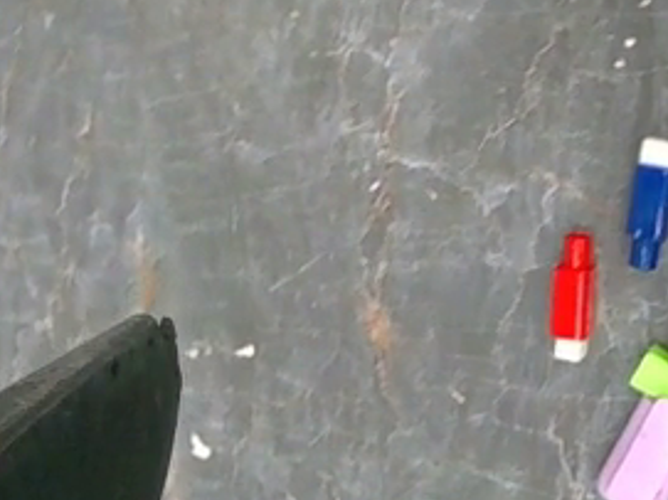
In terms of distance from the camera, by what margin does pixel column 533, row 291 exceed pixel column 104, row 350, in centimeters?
22.3 centimeters
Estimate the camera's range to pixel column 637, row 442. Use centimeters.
32.9 centimeters
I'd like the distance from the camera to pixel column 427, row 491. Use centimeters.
38.8 centimeters
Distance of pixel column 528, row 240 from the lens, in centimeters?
35.2 centimeters
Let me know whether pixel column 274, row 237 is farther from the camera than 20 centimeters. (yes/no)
yes
